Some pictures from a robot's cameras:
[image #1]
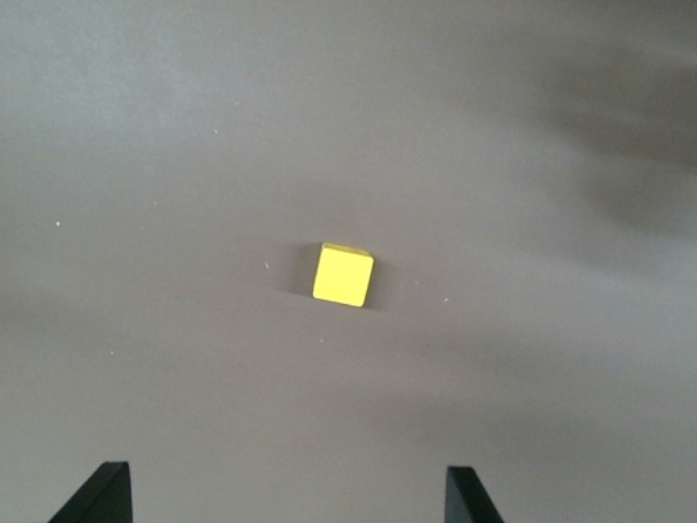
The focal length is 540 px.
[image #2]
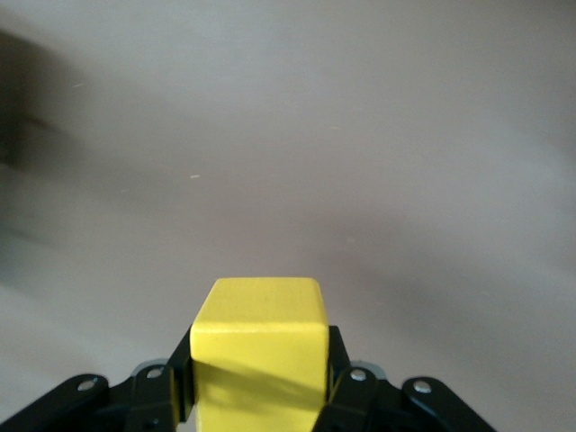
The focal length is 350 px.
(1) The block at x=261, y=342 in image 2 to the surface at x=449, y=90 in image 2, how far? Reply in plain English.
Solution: The distance is about 0.388 m.
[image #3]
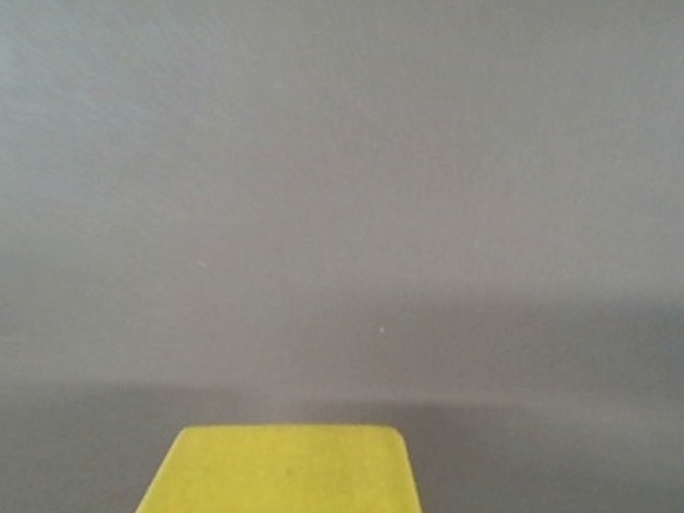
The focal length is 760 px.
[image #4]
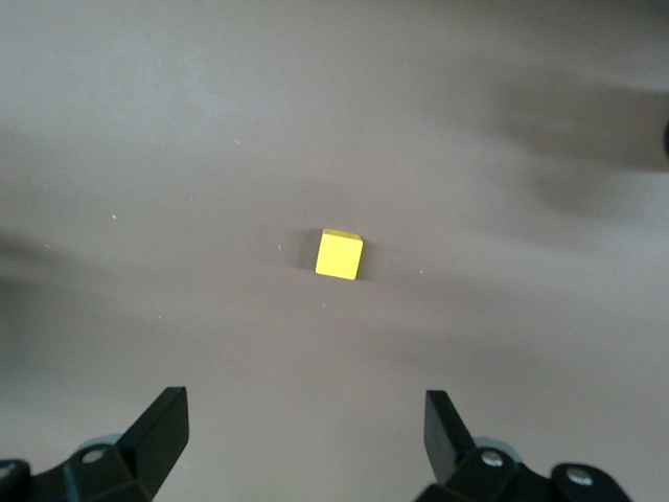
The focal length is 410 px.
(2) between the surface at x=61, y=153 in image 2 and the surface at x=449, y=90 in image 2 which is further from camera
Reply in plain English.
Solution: The surface at x=61, y=153 in image 2.
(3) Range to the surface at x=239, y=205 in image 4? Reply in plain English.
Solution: About 0.528 m.
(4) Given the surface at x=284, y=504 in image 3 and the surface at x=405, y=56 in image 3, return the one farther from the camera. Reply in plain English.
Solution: The surface at x=405, y=56 in image 3, by depth.
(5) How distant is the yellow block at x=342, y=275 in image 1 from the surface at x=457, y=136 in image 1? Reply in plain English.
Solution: roughly 0.182 m
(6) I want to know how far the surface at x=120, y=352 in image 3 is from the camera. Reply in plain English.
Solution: That's 0.252 m.
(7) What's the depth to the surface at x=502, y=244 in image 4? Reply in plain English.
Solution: About 0.537 m.
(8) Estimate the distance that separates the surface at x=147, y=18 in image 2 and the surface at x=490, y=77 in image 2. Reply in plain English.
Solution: Somewhere around 0.409 m.
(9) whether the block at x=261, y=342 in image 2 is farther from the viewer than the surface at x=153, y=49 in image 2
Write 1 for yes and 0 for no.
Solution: 0
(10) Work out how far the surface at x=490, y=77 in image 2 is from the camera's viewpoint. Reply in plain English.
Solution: It's roughly 0.393 m from the lens.
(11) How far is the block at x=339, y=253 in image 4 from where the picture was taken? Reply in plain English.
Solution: I'd say 0.491 m.
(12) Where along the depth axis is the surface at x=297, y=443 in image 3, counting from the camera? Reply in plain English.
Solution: I'd estimate 0.164 m.
